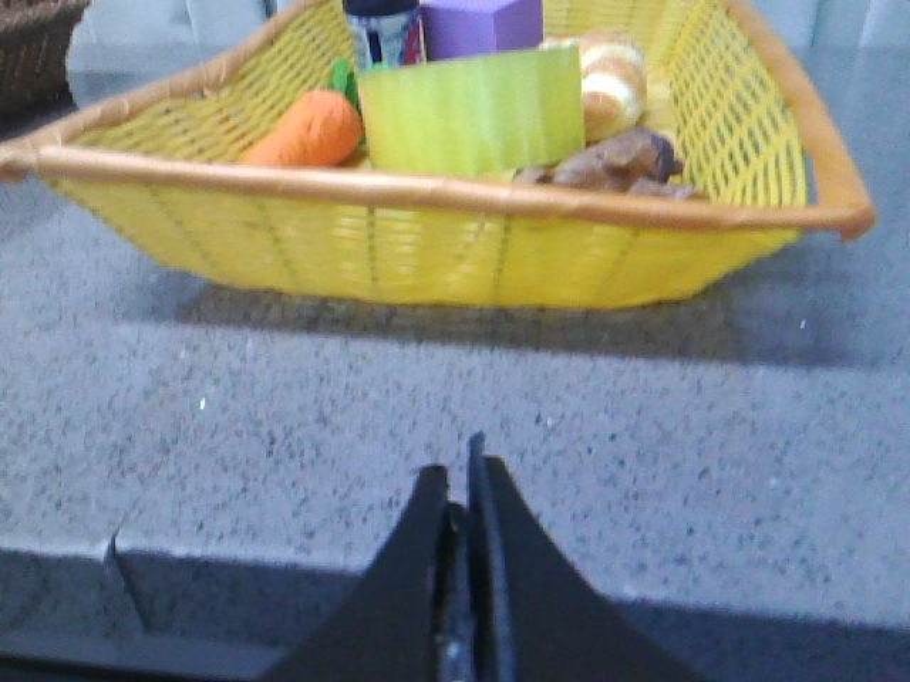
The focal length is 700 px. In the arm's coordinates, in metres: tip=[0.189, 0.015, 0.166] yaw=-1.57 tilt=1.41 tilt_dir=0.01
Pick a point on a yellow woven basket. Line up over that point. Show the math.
Yellow woven basket: at (144, 176)
Spot straight below the gripper: below the image
Gap right in the image ≈ -0.107 m
Gap up in the image ≈ 0.145 m
Image right, in the arm's axes = (cos(yaw), sin(yaw)) = (cos(-1.57), sin(-1.57)) = (0.001, -1.000)
Image up, in the arm's axes = (-sin(yaw), cos(yaw)) = (1.000, 0.001)
Move = gap right × image right + gap up × image up = -0.107 × (0.001, -1.000) + 0.145 × (1.000, 0.001) = (0.145, 0.107) m
New position = tip + move = (0.189, 0.015) + (0.145, 0.107) = (0.334, 0.122) m
Length of the move = √(0.145² + 0.107²) = 0.180 m
Lined up already (within 0.02 m)? 0.180 ≥ 0.02, so no
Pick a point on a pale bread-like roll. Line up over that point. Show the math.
Pale bread-like roll: at (614, 77)
Spot straight below the gripper: below the image
Gap right in the image ≈ 0.088 m
Gap up in the image ≈ 0.335 m
Image right, in the arm's axes = (cos(yaw), sin(yaw)) = (cos(-1.57), sin(-1.57)) = (0.001, -1.000)
Image up, in the arm's axes = (-sin(yaw), cos(yaw)) = (1.000, 0.001)
Move = gap right × image right + gap up × image up = 0.088 × (0.001, -1.000) + 0.335 × (1.000, 0.001) = (0.335, -0.088) m
New position = tip + move = (0.189, 0.015) + (0.335, -0.088) = (0.524, -0.073) m
Length of the move = √(0.335² + (-0.088)²) = 0.346 m
Lined up already (within 0.02 m)? 0.346 ≥ 0.02, so no
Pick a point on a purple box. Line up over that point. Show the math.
Purple box: at (459, 27)
Spot straight below the gripper: below the image
Gap right in the image ≈ 0.001 m
Gap up in the image ≈ 0.416 m
Image right, in the arm's axes = (cos(yaw), sin(yaw)) = (cos(-1.57), sin(-1.57)) = (0.001, -1.000)
Image up, in the arm's axes = (-sin(yaw), cos(yaw)) = (1.000, 0.001)
Move = gap right × image right + gap up × image up = 0.001 × (0.001, -1.000) + 0.416 × (1.000, 0.001) = (0.416, -0.001) m
New position = tip + move = (0.189, 0.015) + (0.416, -0.001) = (0.605, 0.014) m
Length of the move = √(0.416² + (-0.001)²) = 0.416 m
Lined up already (within 0.02 m)? 0.416 ≥ 0.02, so no
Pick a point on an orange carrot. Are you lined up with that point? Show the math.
Orange carrot: at (320, 131)
Spot straight below the gripper: below the image
Gap right in the image ≈ -0.074 m
Gap up in the image ≈ 0.285 m
Image right, in the arm's axes = (cos(yaw), sin(yaw)) = (cos(-1.57), sin(-1.57)) = (0.001, -1.000)
Image up, in the arm's axes = (-sin(yaw), cos(yaw)) = (1.000, 0.001)
Move = gap right × image right + gap up × image up = -0.074 × (0.001, -1.000) + 0.285 × (1.000, 0.001) = (0.285, 0.074) m
New position = tip + move = (0.189, 0.015) + (0.285, 0.074) = (0.474, 0.089) m
Length of the move = √(0.285² + 0.074²) = 0.294 m
Lined up (within 0.02 m)? 0.294 ≥ 0.02, so no
